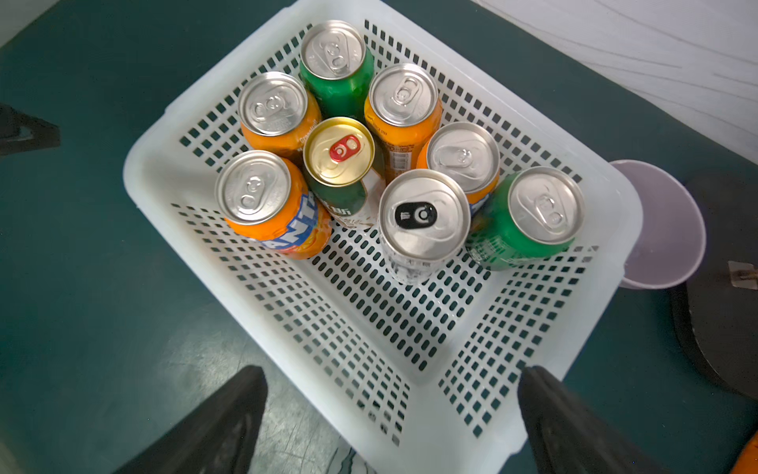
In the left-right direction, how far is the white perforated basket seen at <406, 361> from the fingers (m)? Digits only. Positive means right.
+0.020
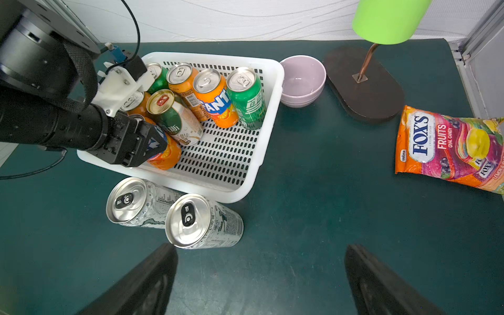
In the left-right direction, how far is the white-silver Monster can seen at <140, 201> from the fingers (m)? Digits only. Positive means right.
-0.146
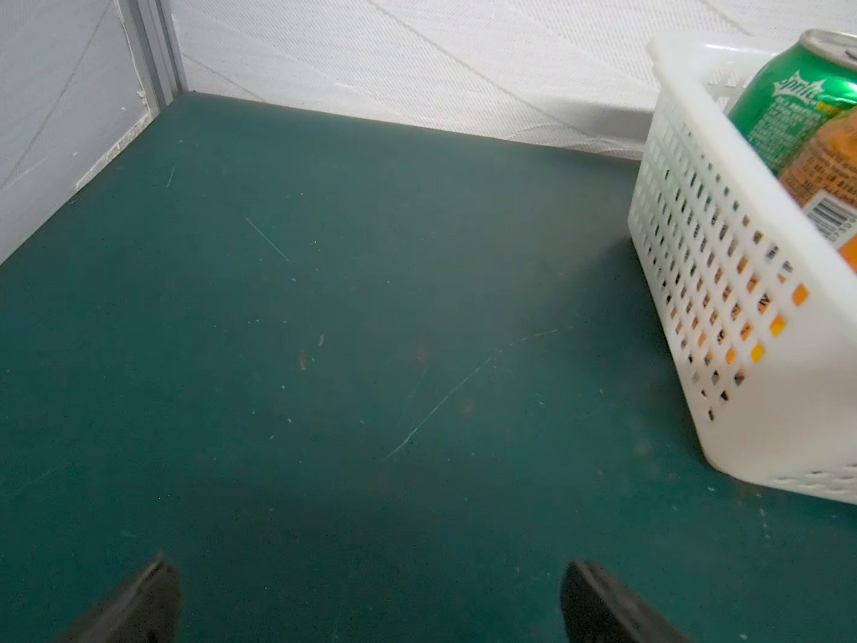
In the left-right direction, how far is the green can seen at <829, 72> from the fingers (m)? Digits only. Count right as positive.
+0.204
